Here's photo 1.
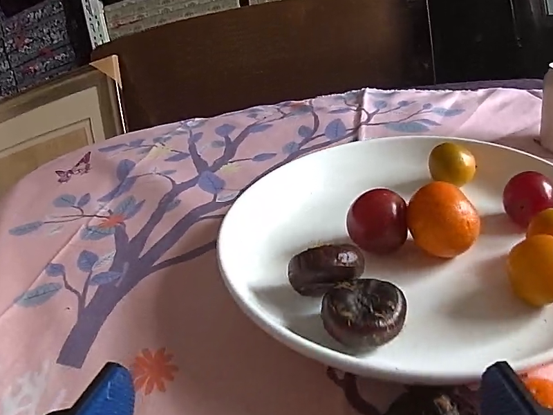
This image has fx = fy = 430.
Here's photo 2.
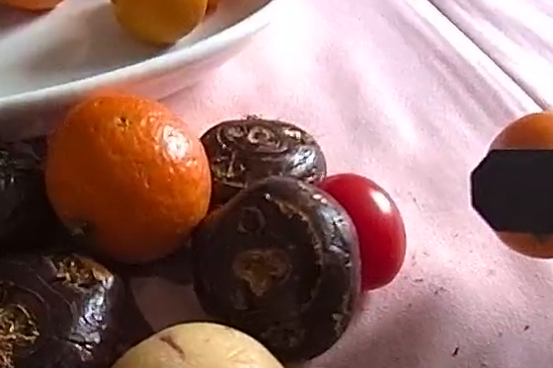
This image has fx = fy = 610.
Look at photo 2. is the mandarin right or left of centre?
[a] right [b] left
b
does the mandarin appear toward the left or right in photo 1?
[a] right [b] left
a
